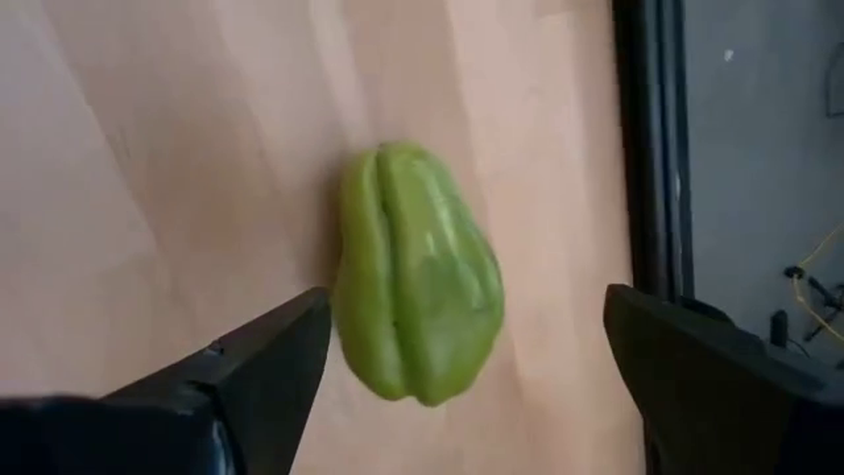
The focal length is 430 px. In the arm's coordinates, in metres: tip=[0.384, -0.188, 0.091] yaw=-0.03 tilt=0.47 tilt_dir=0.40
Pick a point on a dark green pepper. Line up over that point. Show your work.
Dark green pepper: at (417, 298)
Where the gripper would land: (395, 270)
Error right in the image ≈ 0.007 m
Error up in the image ≈ -0.011 m
Image right, in the arm's axes = (cos(yaw), sin(yaw)) = (cos(-0.03), sin(-0.03)) = (1.000, -0.030)
Image up, in the arm's axes = (-sin(yaw), cos(yaw)) = (0.030, 1.000)
Move = error right * image right + error up * image up = 0.007 * (1.000, -0.030) + (-0.011) * (0.030, 1.000) = (0.007, -0.011) m
New position = tip + move = (0.384, -0.188) + (0.007, -0.011) = (0.391, -0.199) m
Distance to move = sqrt(0.007^2 + (-0.011)^2) = 0.013 m
Lined up before the move (within 0.02 m)? 0.013 < 0.02, so yes
